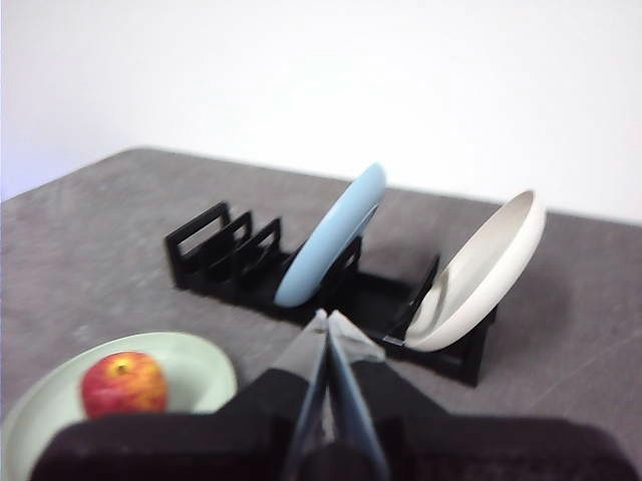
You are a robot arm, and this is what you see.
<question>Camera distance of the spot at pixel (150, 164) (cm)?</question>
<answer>It's roughly 100.5 centimetres from the lens.</answer>
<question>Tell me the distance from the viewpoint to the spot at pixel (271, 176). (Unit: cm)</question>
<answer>92.8 centimetres.</answer>
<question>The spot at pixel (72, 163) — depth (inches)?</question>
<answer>Close to 47.1 inches.</answer>
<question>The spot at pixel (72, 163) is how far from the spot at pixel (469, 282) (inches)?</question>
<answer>Roughly 43.9 inches in a straight line.</answer>
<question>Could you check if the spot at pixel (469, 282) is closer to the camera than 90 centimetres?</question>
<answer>yes</answer>
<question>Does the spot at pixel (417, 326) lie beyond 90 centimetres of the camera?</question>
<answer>no</answer>
